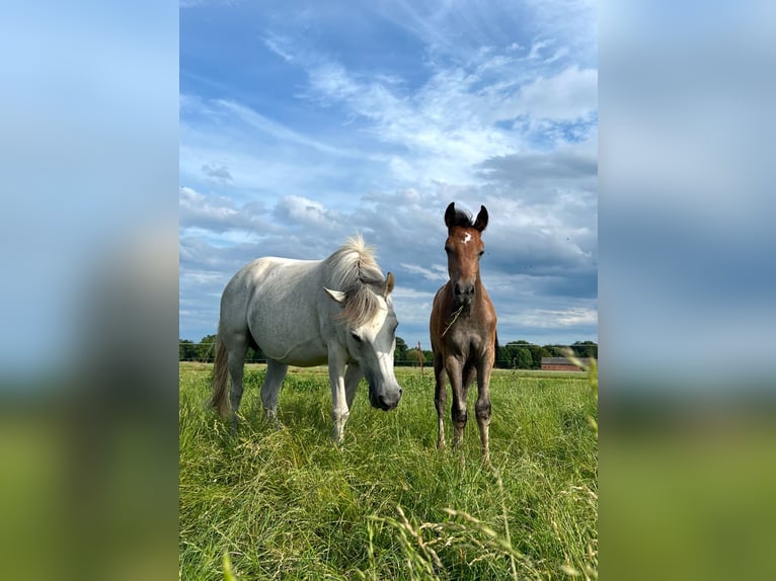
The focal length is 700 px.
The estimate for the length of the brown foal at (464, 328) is 130 cm.
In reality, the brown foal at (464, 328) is 32 cm wide.
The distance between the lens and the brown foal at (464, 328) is 343 cm.
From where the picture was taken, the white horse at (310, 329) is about 369 cm away.
